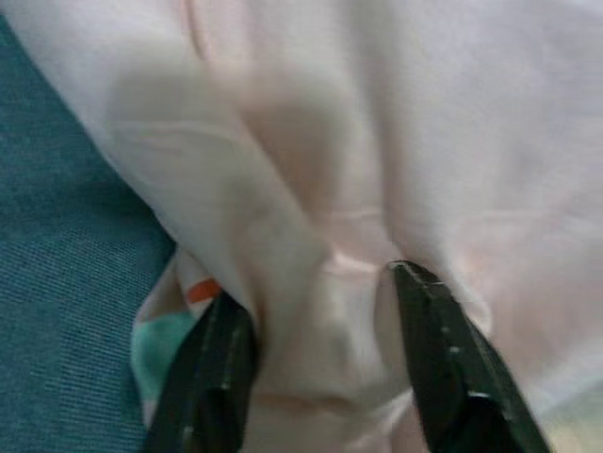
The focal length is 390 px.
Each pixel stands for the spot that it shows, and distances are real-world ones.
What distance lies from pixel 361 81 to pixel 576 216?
0.229 feet

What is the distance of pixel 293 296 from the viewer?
0.278 feet

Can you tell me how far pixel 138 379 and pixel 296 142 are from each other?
7.2cm

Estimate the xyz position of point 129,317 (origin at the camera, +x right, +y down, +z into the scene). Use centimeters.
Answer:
(-4.5, 2.4, 10.0)

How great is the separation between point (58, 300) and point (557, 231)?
0.435 ft

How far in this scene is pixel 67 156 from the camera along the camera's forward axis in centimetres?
10.1

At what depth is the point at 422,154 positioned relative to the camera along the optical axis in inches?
3.44

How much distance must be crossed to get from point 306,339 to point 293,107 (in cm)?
5.2

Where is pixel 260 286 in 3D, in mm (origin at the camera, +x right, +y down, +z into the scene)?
(-9, 12, 80)

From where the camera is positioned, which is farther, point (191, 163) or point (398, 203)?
point (398, 203)

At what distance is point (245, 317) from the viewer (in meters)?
0.08

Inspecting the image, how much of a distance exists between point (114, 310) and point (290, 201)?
0.188ft

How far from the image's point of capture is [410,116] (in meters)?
0.08

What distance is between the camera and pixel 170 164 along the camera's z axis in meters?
0.07

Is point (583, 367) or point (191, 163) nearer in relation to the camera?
point (191, 163)

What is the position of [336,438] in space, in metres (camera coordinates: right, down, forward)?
(0.009, 0.055, 0.099)

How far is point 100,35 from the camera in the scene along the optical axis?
0.06 meters

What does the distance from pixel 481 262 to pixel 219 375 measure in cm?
7.5

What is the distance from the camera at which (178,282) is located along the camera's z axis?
0.10 m

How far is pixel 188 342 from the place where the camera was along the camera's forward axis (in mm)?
73

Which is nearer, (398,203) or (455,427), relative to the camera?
(455,427)
